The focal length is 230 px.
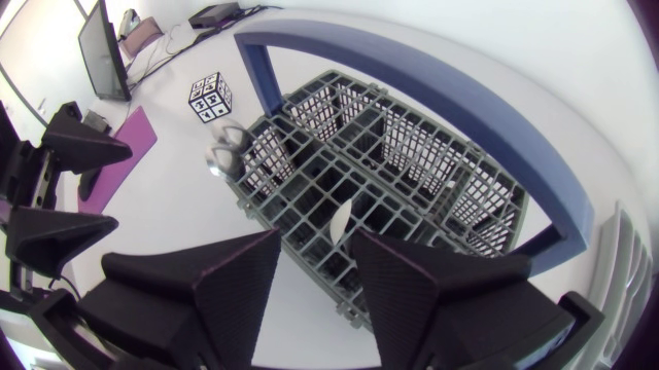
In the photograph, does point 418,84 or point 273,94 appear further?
point 273,94

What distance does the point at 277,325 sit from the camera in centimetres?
21.9

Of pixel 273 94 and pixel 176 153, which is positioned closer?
pixel 273 94

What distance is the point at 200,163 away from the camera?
353 mm

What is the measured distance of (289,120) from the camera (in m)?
0.19

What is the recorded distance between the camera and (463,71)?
1.168 feet

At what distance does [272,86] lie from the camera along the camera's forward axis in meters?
0.17

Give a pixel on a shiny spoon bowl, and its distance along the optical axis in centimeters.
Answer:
(221, 154), 16.5 centimeters

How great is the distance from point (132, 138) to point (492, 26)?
2.873 ft

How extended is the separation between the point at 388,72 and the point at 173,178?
0.40 metres

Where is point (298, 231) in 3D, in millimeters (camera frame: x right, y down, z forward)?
(-14, 38, 149)

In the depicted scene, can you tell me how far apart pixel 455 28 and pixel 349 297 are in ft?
1.83

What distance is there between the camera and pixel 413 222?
0.448ft

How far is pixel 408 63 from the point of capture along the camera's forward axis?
0.07 meters

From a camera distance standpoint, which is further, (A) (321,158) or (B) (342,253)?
(A) (321,158)

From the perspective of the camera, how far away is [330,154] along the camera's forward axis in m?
0.17

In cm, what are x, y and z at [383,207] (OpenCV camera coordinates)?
(4.1, 2.2, 14.8)

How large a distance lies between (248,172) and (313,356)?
0.20m
